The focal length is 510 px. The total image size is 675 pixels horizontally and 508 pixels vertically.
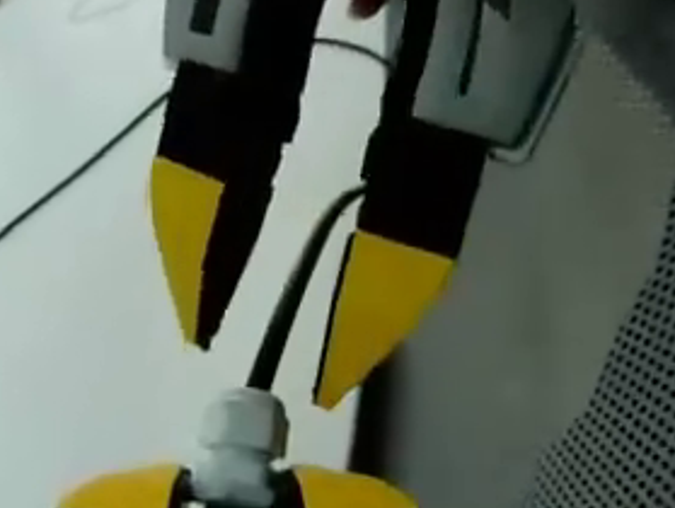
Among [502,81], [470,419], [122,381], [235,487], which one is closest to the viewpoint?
[502,81]

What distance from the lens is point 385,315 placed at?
9.6cm

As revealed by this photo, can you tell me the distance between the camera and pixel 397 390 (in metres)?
0.29

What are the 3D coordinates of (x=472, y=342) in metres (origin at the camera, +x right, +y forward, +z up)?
(0.083, 0.298, -0.052)

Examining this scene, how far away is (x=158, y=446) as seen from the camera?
28.6 cm

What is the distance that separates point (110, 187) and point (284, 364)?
25.2cm

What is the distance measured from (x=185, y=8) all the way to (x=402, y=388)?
0.24m

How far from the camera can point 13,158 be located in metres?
0.50

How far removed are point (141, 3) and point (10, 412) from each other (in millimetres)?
653

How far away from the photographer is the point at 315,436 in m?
0.28

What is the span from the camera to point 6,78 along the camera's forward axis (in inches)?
25.43

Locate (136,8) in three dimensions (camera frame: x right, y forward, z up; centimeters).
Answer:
(-29.8, 68.5, 38.6)

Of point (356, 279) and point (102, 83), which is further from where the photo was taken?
point (102, 83)

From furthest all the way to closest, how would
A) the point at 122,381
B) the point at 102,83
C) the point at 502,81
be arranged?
the point at 102,83
the point at 122,381
the point at 502,81

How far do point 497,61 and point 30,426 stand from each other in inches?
14.22

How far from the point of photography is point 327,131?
42.9 centimetres

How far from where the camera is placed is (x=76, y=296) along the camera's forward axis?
364 mm

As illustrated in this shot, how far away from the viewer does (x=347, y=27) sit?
1.728 ft

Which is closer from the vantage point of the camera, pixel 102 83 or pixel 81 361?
pixel 81 361

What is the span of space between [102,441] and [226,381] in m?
0.09

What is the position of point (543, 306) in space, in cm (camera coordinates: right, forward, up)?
(13.0, 30.2, -3.2)

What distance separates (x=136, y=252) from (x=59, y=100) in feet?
1.06
